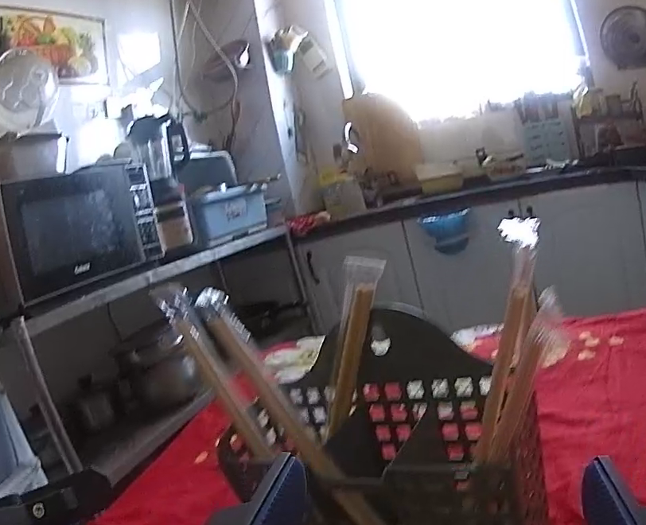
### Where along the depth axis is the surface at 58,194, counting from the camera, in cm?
Approximately 98.2 cm

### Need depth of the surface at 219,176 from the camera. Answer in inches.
Approximately 72.7 in

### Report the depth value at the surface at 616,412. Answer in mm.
Approximately 338 mm

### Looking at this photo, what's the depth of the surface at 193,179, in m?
Approximately 1.739 m

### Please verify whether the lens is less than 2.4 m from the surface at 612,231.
Yes

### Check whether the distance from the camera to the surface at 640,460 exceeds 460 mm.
No

